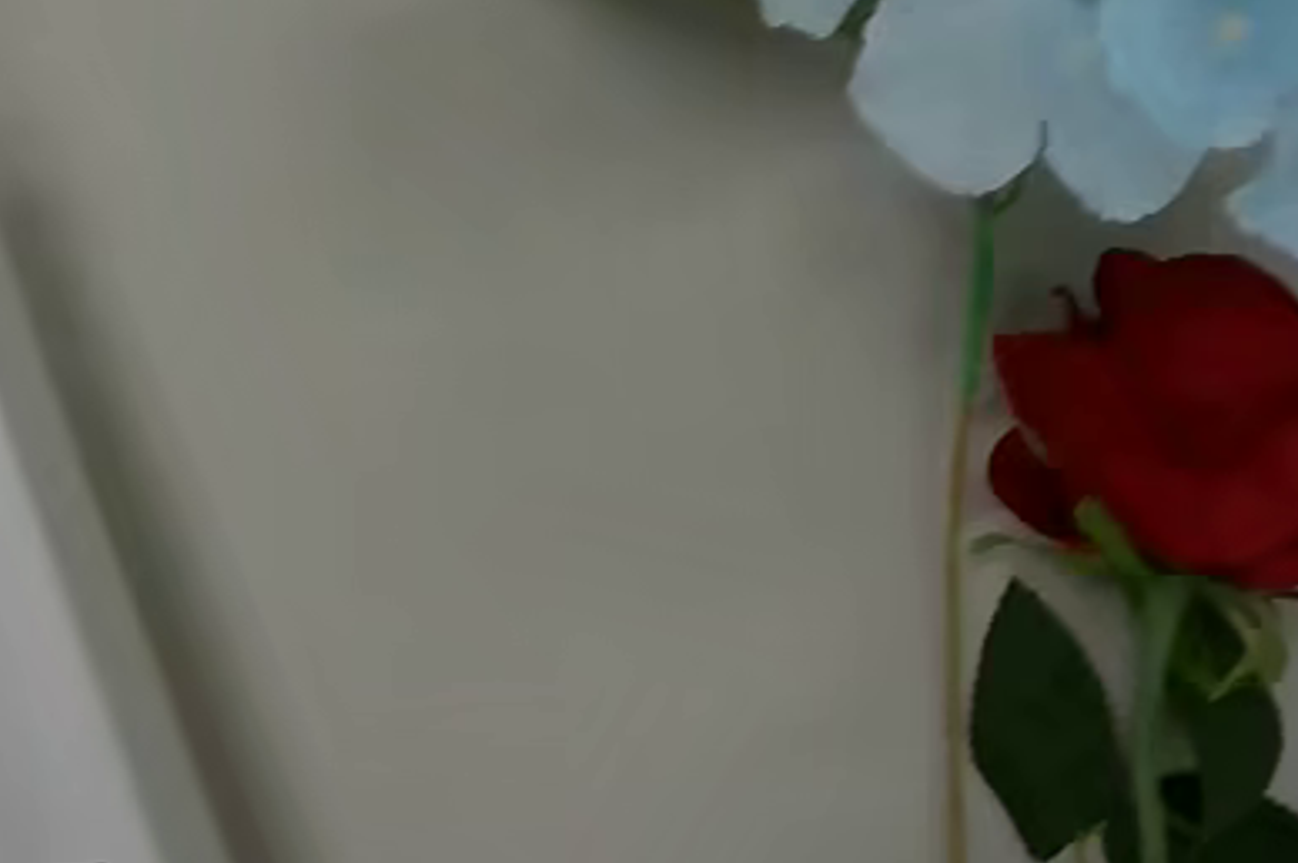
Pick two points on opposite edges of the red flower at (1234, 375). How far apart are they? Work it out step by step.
True span ~ 6.0 cm
Opposite edges: (1187, 572), (1260, 269)
Apparent span = sqrt((1260 - 1187)**2 + (572 - 269)**2) = 312 px
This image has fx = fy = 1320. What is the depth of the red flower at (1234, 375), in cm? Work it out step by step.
Distance = focal length * true span / apparent span = 1320 * 6.0 / 312 = 25.4 cm
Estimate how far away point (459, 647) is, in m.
0.279
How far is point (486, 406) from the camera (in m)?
0.289
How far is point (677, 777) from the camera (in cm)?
28.0
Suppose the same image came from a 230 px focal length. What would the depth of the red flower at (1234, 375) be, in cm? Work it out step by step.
Distance = focal length * true span / apparent span = 230 * 6.0 / 312 = 4.4 cm
